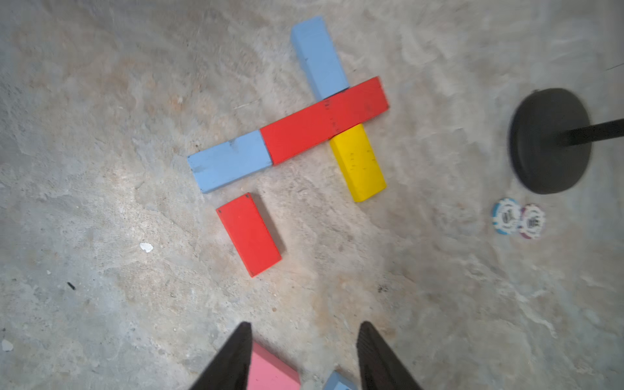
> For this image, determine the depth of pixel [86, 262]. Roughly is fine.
Approx. 7 in
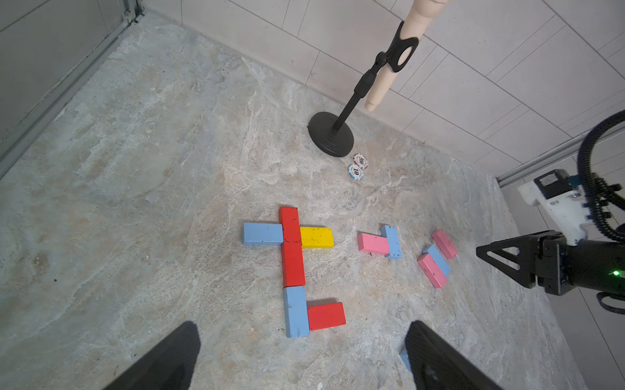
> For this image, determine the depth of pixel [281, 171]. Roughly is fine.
Approx. 16 in
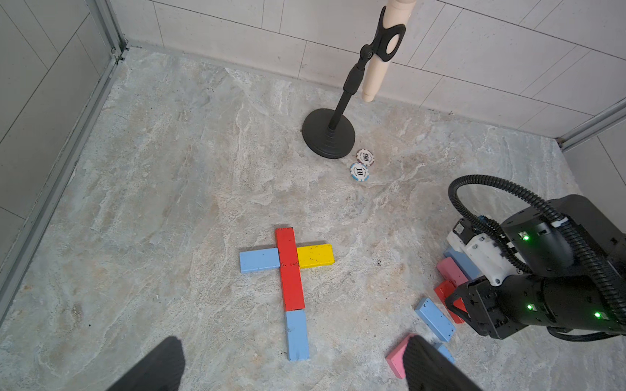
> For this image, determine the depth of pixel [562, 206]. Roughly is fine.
Approx. 11 in
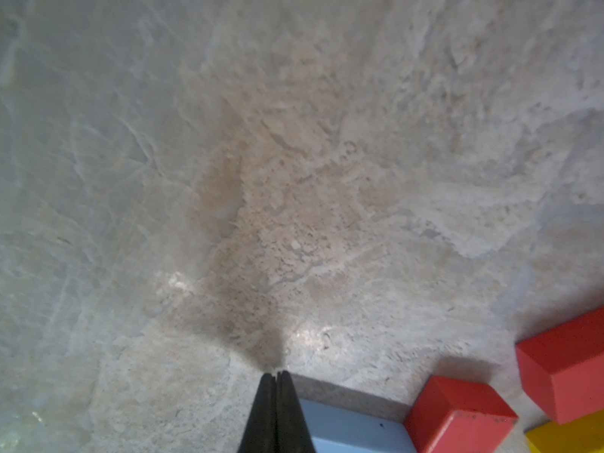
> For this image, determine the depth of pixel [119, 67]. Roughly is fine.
Approx. 2 in
